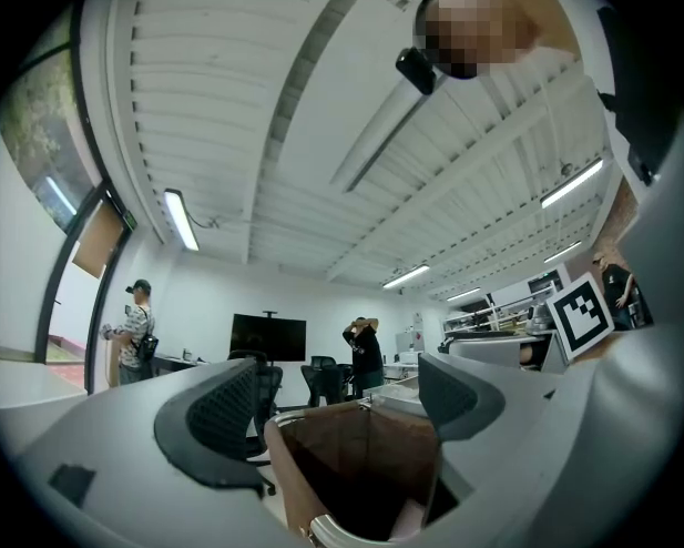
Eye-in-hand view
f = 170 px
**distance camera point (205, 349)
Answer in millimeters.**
In camera coordinates, point (205, 349) has a depth of 2309 millimeters.

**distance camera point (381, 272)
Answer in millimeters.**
In camera coordinates, point (381, 272) has a depth of 4186 millimeters.

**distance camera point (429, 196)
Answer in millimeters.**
In camera coordinates, point (429, 196) has a depth of 1783 millimeters.

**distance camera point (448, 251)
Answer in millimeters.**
In camera coordinates, point (448, 251) has a depth of 3235 millimeters.

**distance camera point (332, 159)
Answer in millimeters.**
In camera coordinates, point (332, 159) has a depth of 1258 millimeters.

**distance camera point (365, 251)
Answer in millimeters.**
In camera coordinates, point (365, 251) has a depth of 2849 millimeters.

